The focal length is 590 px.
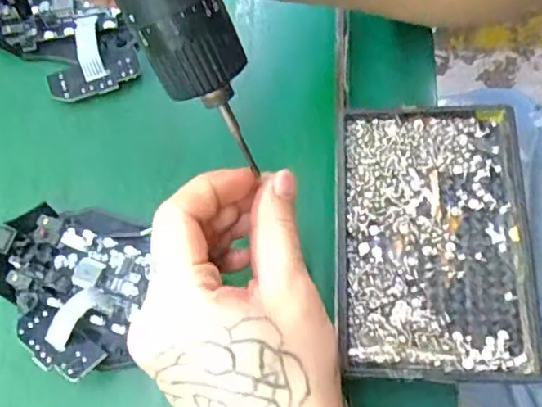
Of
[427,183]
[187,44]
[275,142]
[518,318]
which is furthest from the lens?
[275,142]

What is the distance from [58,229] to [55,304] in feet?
0.125

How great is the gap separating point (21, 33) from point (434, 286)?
0.279 m

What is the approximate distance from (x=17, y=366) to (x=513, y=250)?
25.3cm

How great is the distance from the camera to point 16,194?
1.083ft

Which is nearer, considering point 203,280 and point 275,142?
point 203,280

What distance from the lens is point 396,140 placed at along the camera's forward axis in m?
0.315

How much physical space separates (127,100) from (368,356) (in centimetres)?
19.7

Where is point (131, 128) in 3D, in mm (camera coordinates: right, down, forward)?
(-82, -43, 344)

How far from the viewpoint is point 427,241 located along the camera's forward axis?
29.6cm

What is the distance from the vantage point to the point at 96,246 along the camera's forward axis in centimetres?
30.8

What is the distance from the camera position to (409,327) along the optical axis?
281 mm

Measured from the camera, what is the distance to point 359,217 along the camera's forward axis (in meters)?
0.302

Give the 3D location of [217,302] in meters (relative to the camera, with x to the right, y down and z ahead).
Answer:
(-0.019, 0.035, 0.207)

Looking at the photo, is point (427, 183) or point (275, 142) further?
point (275, 142)

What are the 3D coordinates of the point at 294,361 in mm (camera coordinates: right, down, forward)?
(8, 55, 207)

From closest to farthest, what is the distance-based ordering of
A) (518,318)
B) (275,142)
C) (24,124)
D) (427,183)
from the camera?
(518,318) < (427,183) < (24,124) < (275,142)

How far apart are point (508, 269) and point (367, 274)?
2.65 inches

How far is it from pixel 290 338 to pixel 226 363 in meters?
0.025

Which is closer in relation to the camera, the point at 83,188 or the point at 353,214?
the point at 353,214

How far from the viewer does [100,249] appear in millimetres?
308

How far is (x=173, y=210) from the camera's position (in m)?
0.220

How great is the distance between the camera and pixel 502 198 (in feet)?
0.986
